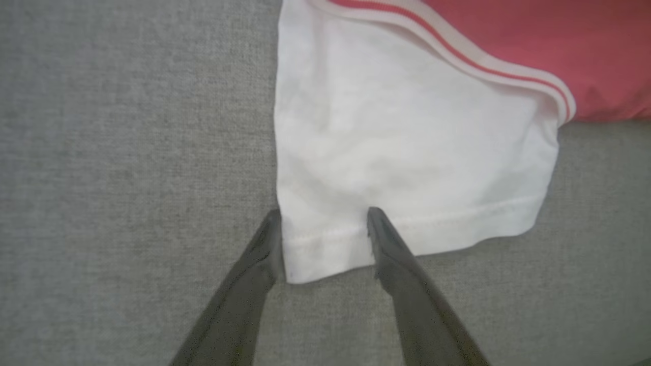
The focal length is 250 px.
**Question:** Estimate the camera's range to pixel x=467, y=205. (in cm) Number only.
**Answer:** 10.6

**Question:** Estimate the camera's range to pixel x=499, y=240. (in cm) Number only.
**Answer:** 12.2

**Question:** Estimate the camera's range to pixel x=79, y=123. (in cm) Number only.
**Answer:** 8.1

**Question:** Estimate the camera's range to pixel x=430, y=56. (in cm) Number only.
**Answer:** 10.7

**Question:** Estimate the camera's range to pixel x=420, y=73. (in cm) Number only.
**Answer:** 10.7

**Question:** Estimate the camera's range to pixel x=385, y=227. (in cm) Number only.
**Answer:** 9.0

